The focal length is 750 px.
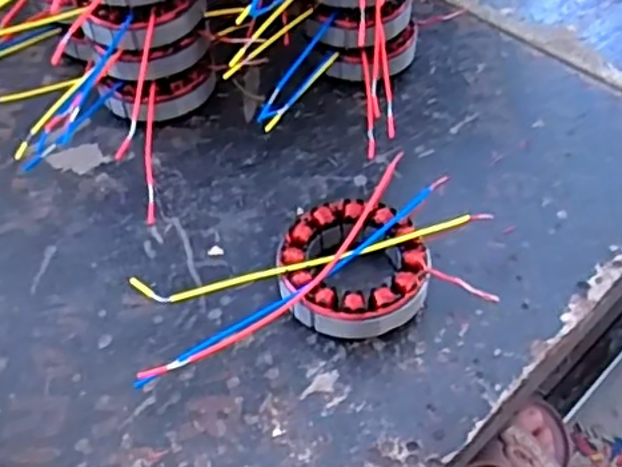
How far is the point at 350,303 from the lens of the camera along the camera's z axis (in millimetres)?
412

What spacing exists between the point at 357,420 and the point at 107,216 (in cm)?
21.6

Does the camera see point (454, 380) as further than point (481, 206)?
No

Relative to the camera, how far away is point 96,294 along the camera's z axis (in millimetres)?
452

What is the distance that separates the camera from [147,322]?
1.440 ft

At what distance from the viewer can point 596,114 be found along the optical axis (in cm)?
55.3

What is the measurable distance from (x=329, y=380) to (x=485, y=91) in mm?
278

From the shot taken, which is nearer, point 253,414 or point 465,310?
point 253,414

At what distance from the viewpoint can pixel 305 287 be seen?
1.359ft

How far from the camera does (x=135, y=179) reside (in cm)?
51.6

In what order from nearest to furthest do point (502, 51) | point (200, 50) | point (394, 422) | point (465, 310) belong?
point (394, 422)
point (465, 310)
point (200, 50)
point (502, 51)

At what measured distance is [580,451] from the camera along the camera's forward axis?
95.4 cm

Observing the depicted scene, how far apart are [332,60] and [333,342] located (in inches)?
9.09

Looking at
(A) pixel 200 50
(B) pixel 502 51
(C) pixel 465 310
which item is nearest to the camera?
(C) pixel 465 310

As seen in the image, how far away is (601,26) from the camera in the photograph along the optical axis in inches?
24.88

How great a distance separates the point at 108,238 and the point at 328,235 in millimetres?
142

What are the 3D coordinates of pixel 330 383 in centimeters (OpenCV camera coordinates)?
(1.1, 8.2, 41.1)

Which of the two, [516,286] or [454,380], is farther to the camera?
[516,286]

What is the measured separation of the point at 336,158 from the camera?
529mm

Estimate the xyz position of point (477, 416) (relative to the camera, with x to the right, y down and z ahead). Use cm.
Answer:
(8.8, 9.7, 39.6)

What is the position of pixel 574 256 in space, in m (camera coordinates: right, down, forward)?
(0.163, 0.014, 0.465)

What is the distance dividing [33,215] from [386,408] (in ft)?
0.868

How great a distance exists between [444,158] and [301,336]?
0.177 m
